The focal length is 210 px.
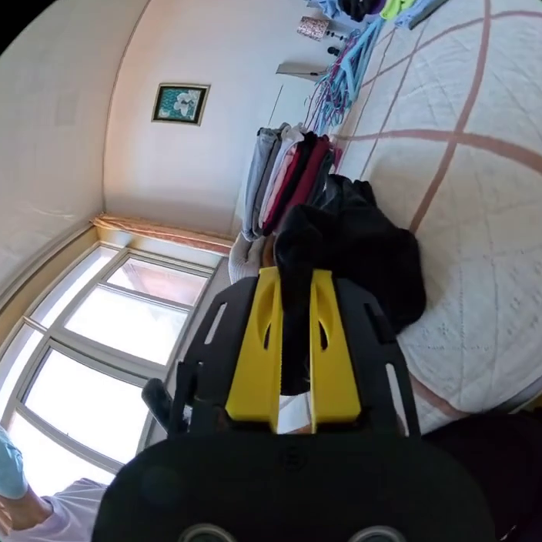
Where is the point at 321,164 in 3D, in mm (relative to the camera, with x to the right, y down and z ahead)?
(131, -298, 553)

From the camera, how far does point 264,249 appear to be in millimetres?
910

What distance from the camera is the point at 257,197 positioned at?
64.4 centimetres

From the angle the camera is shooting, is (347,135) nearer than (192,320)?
Yes

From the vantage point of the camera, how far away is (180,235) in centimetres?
240.7

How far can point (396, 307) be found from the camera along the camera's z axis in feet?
0.503

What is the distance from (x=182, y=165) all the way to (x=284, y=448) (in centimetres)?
278.5

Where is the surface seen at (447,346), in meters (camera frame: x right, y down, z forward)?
(0.135, 0.055, 0.122)

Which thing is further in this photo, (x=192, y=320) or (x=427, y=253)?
(x=192, y=320)

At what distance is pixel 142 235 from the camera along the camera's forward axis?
2399mm

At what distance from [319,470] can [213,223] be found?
280.8 cm

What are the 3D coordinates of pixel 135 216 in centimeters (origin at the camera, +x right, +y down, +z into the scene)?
(-180.2, -75.5, 257.1)

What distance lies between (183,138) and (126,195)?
1062 mm

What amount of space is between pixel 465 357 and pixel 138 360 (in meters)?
1.960

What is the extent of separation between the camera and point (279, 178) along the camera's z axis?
23.68 inches

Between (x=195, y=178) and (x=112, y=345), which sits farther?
(x=195, y=178)

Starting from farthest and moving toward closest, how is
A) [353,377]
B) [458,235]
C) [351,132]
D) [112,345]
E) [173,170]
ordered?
[173,170], [112,345], [351,132], [458,235], [353,377]

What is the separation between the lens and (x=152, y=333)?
1783 mm

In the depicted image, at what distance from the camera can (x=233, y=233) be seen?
106.79 inches

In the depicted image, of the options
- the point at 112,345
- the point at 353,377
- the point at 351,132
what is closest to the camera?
the point at 353,377

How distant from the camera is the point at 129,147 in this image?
213.4 centimetres

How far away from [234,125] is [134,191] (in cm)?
147.7

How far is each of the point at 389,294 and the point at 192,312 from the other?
1942 millimetres
